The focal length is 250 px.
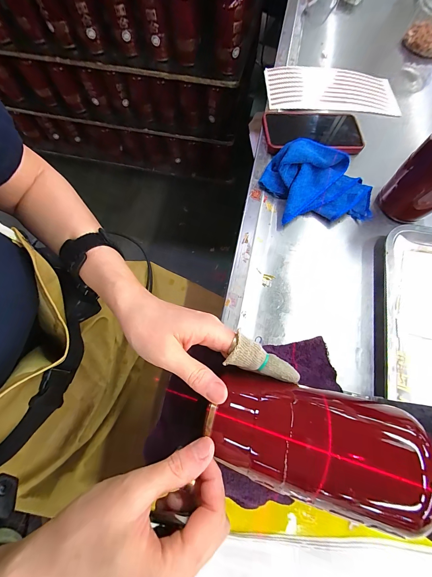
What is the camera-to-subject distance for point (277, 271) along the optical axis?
1.165ft

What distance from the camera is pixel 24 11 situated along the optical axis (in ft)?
2.42

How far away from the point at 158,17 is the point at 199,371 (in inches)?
37.43

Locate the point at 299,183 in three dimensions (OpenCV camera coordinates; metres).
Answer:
(0.125, -0.156, 0.374)

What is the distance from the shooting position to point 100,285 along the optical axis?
24.6cm

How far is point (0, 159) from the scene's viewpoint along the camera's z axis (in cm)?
23.1

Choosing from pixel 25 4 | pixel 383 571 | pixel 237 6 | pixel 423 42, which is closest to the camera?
pixel 383 571

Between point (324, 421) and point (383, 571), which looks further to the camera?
point (383, 571)

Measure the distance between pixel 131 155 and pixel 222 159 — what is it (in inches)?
16.57

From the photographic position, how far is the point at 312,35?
0.54m

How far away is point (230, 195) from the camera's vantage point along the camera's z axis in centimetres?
118.4

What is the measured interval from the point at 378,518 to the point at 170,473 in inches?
5.77

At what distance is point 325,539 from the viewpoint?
25.1 centimetres

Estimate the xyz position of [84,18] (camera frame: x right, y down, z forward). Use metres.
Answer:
(-0.374, -0.767, 0.712)

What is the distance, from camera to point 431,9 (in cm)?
51.5

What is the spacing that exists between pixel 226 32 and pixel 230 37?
0.055 feet

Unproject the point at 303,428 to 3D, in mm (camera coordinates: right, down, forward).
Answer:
(70, 111, 200)

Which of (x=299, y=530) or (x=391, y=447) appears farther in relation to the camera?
(x=299, y=530)

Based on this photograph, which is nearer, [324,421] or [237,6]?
[324,421]

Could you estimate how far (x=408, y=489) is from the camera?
171mm

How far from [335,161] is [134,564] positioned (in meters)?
0.49

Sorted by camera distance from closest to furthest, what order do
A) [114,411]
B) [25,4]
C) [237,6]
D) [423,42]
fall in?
[114,411] < [423,42] < [237,6] < [25,4]

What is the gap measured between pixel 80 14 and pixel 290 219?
35.19 inches
